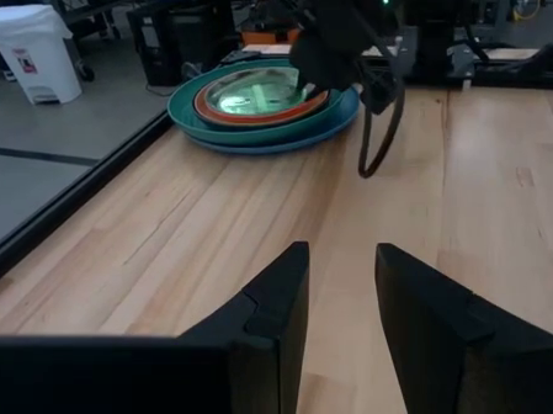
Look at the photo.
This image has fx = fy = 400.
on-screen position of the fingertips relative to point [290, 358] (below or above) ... above
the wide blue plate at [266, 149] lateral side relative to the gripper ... left
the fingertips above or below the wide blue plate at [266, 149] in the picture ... below
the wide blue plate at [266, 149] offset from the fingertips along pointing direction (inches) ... 14.9
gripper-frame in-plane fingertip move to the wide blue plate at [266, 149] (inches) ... left 2.6, down 2.3
